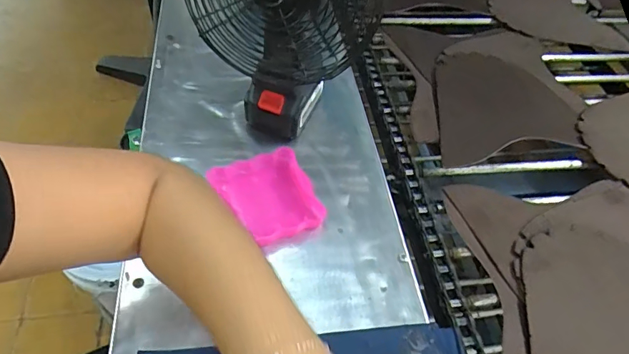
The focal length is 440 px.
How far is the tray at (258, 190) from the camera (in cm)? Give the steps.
Opposite edges: (246, 159), (288, 240)
True span ≈ 10.5 cm
Span in the image = √((288 - 246)² + (240 - 159)²) = 91 px
Depth = focal length × true span / span in the image = 440 × 10.5 / 91 = 50.8 cm
